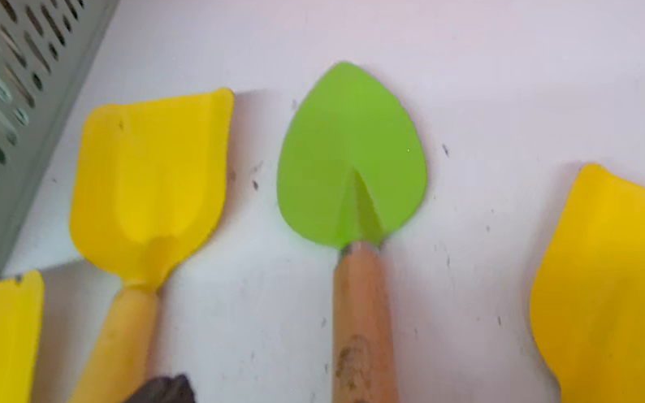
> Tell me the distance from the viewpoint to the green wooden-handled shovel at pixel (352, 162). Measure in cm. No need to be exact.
It's 28 centimeters away.
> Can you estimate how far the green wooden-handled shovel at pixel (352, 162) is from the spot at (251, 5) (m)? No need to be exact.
I get 0.17 meters.
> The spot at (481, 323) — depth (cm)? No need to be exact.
23 centimeters.
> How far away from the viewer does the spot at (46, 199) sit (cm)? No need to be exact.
31 centimeters.
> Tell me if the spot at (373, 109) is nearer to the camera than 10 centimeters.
no
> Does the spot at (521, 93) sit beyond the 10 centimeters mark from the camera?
yes
